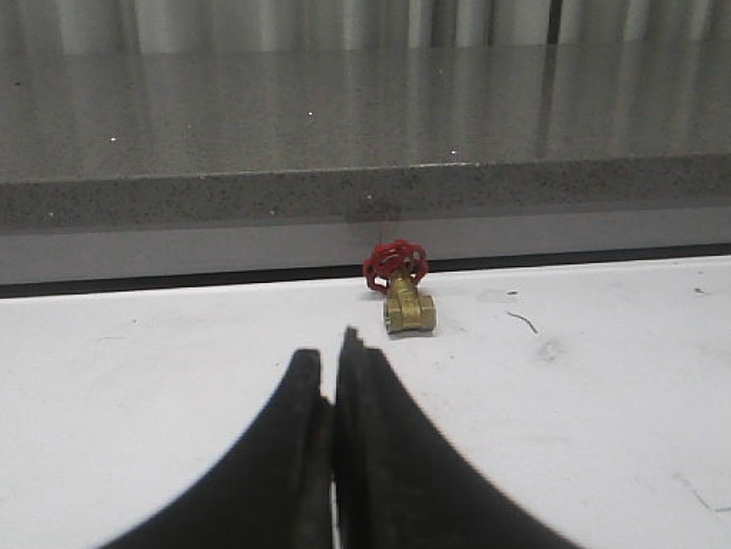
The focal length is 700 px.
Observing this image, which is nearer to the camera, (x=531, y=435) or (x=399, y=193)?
(x=531, y=435)

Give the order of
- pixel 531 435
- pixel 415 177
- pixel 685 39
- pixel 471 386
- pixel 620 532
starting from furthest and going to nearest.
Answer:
pixel 685 39
pixel 415 177
pixel 471 386
pixel 531 435
pixel 620 532

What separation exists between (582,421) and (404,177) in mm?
232

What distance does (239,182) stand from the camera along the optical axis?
21.30 inches

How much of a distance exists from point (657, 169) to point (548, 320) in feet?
0.55

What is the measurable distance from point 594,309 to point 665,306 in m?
0.06

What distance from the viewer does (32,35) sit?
42.35 inches

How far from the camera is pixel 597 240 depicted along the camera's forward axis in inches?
24.18

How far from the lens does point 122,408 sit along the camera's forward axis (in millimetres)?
425

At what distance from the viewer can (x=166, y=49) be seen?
1.09m

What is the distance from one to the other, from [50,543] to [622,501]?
0.912 ft

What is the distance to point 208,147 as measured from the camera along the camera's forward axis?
0.60 metres

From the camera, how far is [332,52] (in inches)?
42.75

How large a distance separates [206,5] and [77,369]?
82.5 cm

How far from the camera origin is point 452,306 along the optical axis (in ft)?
1.77

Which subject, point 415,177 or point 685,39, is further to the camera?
point 685,39

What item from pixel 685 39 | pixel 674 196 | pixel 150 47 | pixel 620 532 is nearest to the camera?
pixel 620 532

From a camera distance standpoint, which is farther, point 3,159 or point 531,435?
point 3,159

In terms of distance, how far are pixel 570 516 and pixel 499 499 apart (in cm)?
30.6

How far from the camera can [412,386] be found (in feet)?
1.47

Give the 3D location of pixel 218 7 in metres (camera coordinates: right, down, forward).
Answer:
(-0.240, -0.435, 1.119)

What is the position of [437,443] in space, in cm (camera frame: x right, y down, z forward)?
(0.9, 2.1, 8.9)

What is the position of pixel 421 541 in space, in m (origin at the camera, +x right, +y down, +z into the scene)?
(0.005, 0.025, 0.067)
